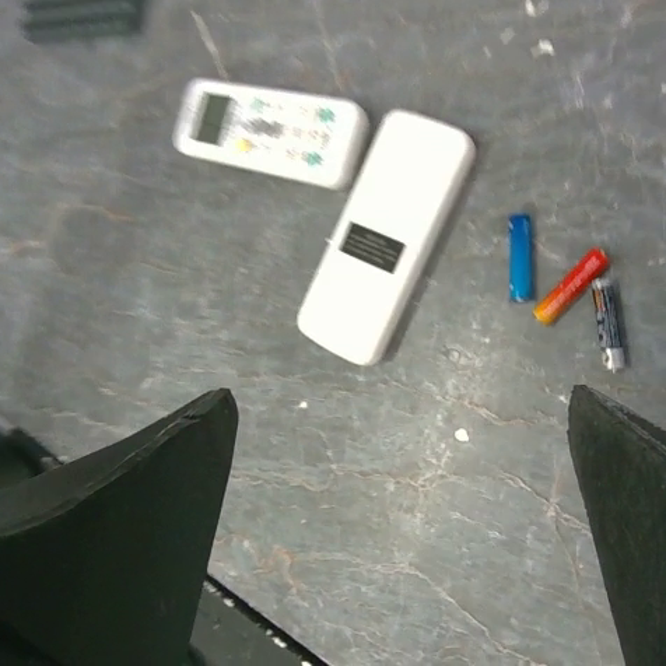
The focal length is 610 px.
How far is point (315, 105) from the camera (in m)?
0.342
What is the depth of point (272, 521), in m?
0.357
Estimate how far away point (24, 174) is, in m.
0.487
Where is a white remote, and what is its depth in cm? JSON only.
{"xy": [419, 161], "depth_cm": 31.6}
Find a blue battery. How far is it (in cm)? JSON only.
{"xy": [521, 281], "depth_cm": 29.6}
